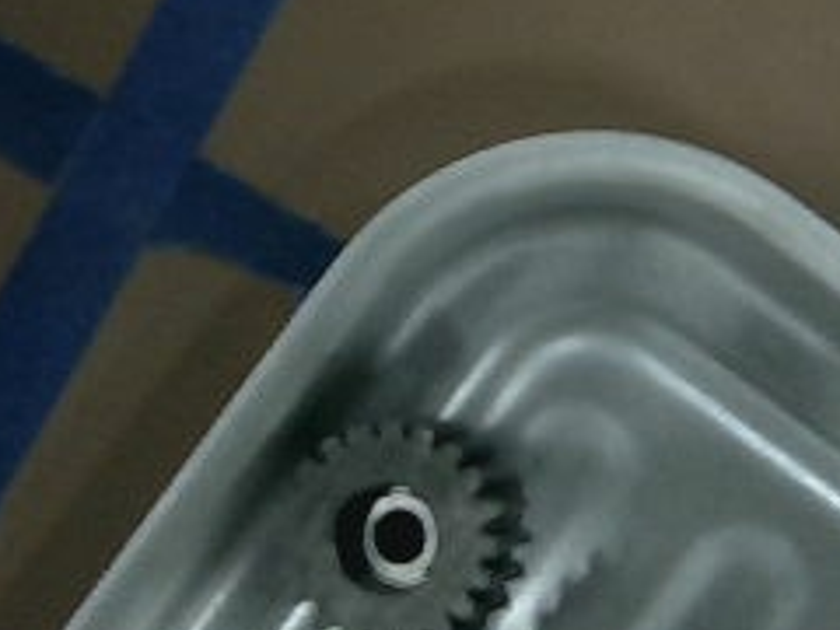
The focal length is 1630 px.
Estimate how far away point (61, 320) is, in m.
0.157
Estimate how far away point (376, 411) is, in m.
0.154
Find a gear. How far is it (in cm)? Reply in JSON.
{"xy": [411, 519], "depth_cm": 14.8}
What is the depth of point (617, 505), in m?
0.158
